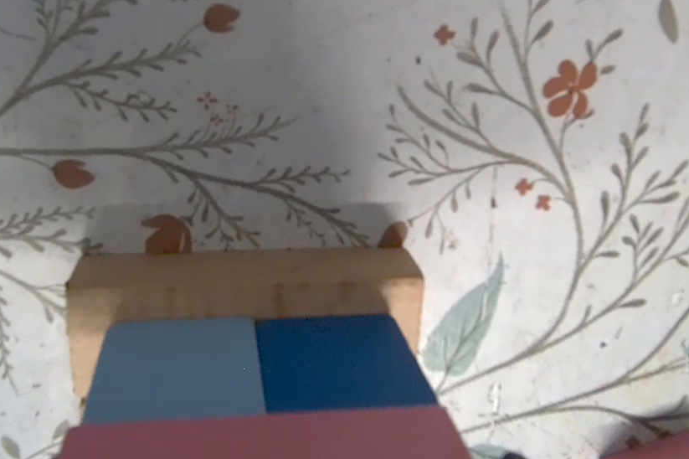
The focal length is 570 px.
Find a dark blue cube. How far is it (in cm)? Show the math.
Position in the image: (341, 363)
Edge pixels: (260, 367), (416, 359)
Apparent size = sqrt((416 - 260)**2 + (367 - 359)**2) = 156 px
Physical size ~ 3.0 cm
Depth = focal length * physical size / apparent size = 570 * 3.0 / 156 = 11.0 cm
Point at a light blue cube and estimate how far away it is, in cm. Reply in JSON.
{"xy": [176, 368], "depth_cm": 10.3}
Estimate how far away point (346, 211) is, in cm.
13.1
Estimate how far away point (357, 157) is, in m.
0.128
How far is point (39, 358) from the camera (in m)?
0.133
